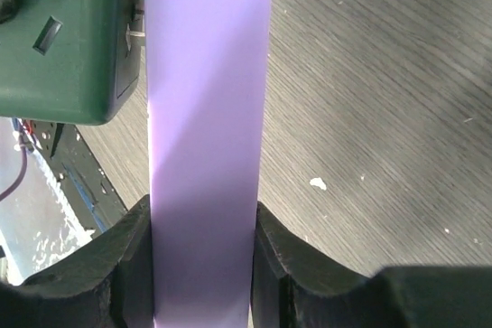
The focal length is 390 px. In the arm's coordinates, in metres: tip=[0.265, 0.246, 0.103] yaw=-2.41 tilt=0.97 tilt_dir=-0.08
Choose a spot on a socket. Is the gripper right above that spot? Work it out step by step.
Socket: pixel (208, 118)
Where the gripper would land: (329, 163)
Offset right in the picture ≈ 0.030 m, after correcting for the viewing angle (in raw pixels, the point is left of the landing spot)
Offset up in the picture ≈ 0.039 m
Picture right, in the arm's axes = (cos(yaw), sin(yaw)) = (cos(-2.41), sin(-2.41)) = (-0.744, -0.668)
Picture up, in the arm's axes = (-sin(yaw), cos(yaw)) = (0.668, -0.744)
Move = offset right · picture right + offset up · picture up = 0.030 · (-0.744, -0.668) + 0.039 · (0.668, -0.744) = (0.004, -0.049) m
Target = tip + move = (0.265, 0.246) + (0.004, -0.049) = (0.269, 0.197) m
Distance to move = √(0.004² + (-0.049)²) = 0.049 m
Lined up (within 0.02 m)? 0.049 ≥ 0.02, so no
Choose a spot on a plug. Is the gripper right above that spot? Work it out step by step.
Plug: pixel (14, 37)
Where the gripper would land: (329, 163)
Offset right in the picture ≈ 0.008 m, after correcting for the viewing angle (in raw pixels, the point is left of the landing spot)
Offset up in the picture ≈ 0.059 m
Picture right, in the arm's axes = (cos(yaw), sin(yaw)) = (cos(-2.41), sin(-2.41)) = (-0.744, -0.668)
Picture up, in the arm's axes = (-sin(yaw), cos(yaw)) = (0.668, -0.744)
Move = offset right · picture right + offset up · picture up = 0.008 · (-0.744, -0.668) + 0.059 · (0.668, -0.744) = (0.033, -0.049) m
Target = tip + move = (0.265, 0.246) + (0.033, -0.049) = (0.298, 0.197) m
Distance to move = √(0.033² + (-0.049)²) = 0.059 m
Lined up (within 0.02 m)? 0.059 ≥ 0.02, so no
